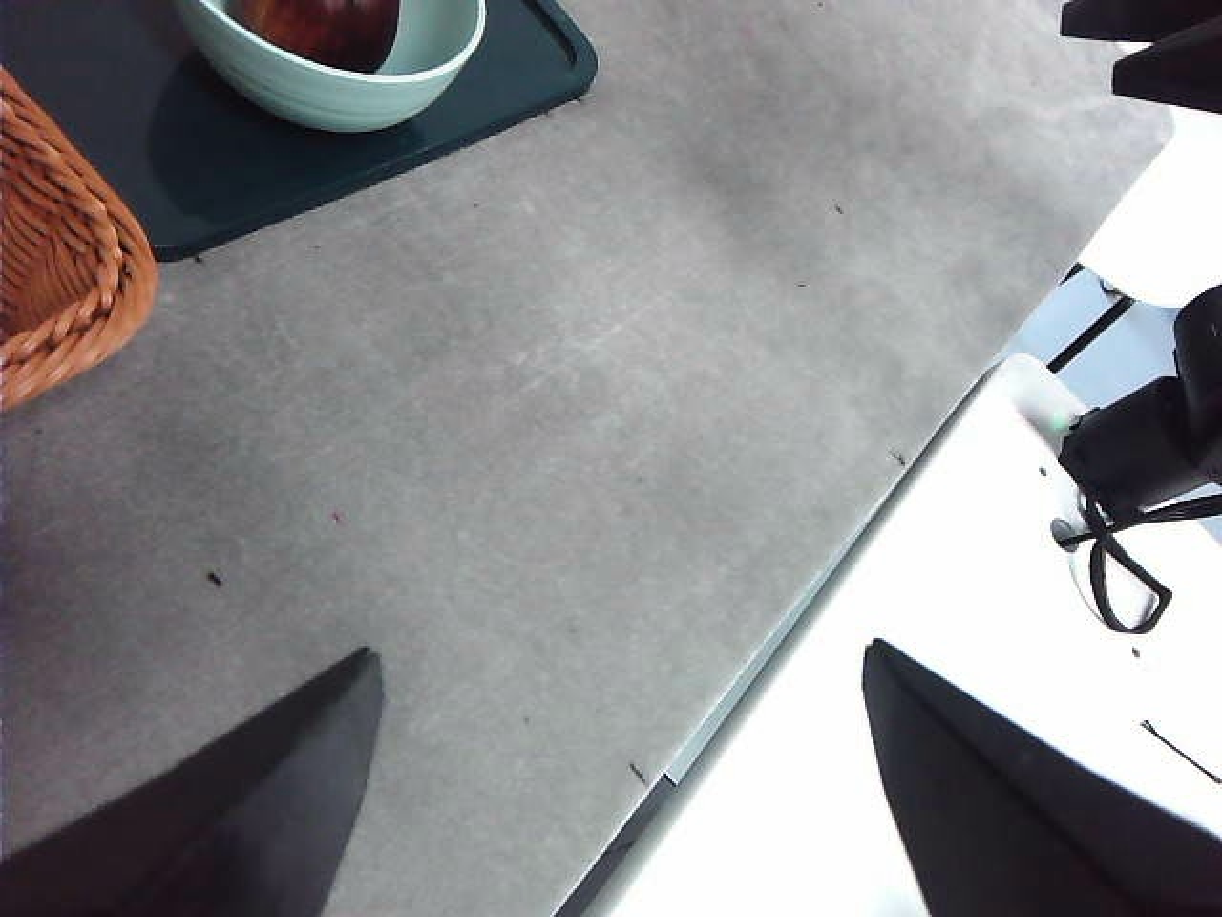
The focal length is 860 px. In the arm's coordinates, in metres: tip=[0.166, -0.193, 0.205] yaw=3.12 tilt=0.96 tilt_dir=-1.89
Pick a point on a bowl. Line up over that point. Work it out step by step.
Bowl: pixel (361, 92)
Where the gripper would land: (395, 842)
Gap right in the image ≈ -0.057 m
Gap up in the image ≈ 0.245 m
Image right, in the arm's axes = (cos(yaw), sin(yaw)) = (cos(3.12), sin(3.12)) = (-1.000, 0.022)
Image up, in the arm's axes = (-sin(yaw), cos(yaw)) = (-0.022, -1.000)
Move = gap right × image right + gap up × image up = -0.057 × (-1.000, 0.022) + 0.245 × (-0.022, -1.000) = (0.052, -0.246) m
Goal = tip + move = (0.166, -0.193) + (0.052, -0.246) = (0.218, -0.439) m
Distance to move = √(0.052² + (-0.246)²) = 0.251 m
Lined up before the move (within 0.02 m)? 0.251 ≥ 0.02, so no
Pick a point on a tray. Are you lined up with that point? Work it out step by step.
Tray: pixel (251, 172)
Where the gripper would land: (395, 842)
Gap right in the image ≈ -0.092 m
Gap up in the image ≈ 0.235 m
Image right, in the arm's axes = (cos(yaw), sin(yaw)) = (cos(3.12), sin(3.12)) = (-1.000, 0.022)
Image up, in the arm's axes = (-sin(yaw), cos(yaw)) = (-0.022, -1.000)
Move = gap right × image right + gap up × image up = -0.092 × (-1.000, 0.022) + 0.235 × (-0.022, -1.000) = (0.087, -0.237) m
Goal = tip + move = (0.166, -0.193) + (0.087, -0.237) = (0.253, -0.430) m
Distance to move = √(0.087² + (-0.237)²) = 0.252 m
Lined up (within 0.02 m)? 0.252 ≥ 0.02, so no
